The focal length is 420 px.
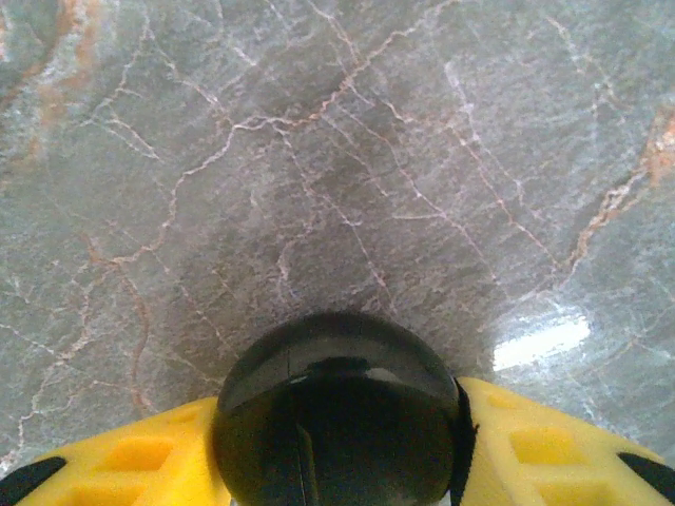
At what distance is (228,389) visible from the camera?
0.08 metres

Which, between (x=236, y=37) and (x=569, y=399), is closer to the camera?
(x=236, y=37)

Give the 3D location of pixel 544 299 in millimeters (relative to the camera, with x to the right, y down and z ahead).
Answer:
(45, 10, 88)

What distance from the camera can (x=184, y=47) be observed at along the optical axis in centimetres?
7.3

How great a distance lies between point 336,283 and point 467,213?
0.098 ft

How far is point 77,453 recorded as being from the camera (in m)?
0.07

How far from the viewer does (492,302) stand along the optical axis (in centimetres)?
8.8

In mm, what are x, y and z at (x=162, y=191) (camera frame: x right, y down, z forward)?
(-33, -12, 80)

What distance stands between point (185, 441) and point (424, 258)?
5.6 centimetres

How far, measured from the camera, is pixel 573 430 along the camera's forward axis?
0.220 ft

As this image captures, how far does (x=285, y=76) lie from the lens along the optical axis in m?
0.07

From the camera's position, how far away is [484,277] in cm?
8.6

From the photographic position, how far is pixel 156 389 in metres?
0.09

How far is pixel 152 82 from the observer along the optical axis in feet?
0.25

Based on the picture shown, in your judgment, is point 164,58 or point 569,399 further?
point 569,399

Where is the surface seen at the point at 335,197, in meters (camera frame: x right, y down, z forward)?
(0.001, -0.011, 0.081)

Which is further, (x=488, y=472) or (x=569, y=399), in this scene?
(x=569, y=399)

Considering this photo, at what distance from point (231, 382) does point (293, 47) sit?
0.204ft

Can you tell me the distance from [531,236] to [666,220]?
0.090ft

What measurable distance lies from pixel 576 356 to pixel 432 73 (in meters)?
0.07

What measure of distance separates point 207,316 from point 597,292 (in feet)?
0.27
